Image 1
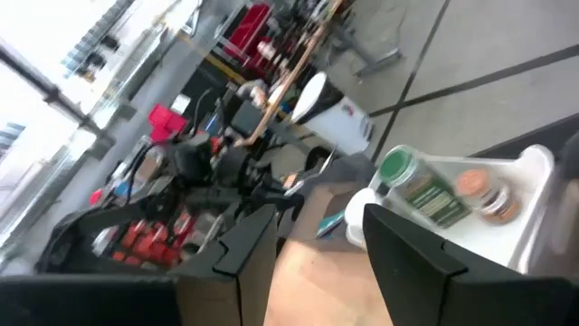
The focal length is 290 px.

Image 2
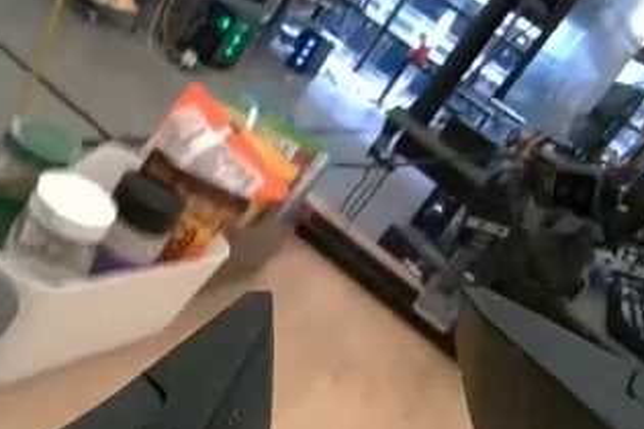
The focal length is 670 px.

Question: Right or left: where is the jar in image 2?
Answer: left

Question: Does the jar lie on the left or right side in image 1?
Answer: right

